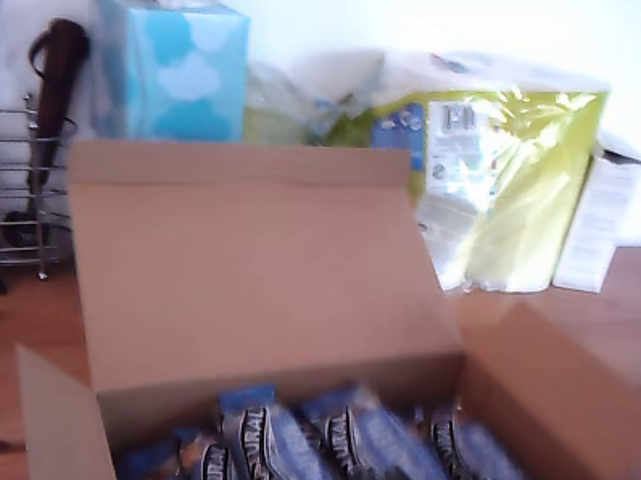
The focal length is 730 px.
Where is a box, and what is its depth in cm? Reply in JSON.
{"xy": [171, 66], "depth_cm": 55.7}
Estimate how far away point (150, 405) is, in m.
0.402
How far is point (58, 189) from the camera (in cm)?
65.6
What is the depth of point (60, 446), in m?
0.299
